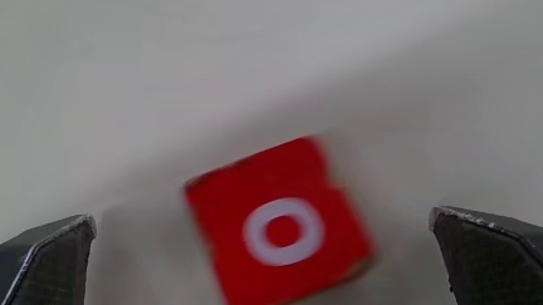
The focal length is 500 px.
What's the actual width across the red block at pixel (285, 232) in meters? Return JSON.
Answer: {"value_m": 0.029}
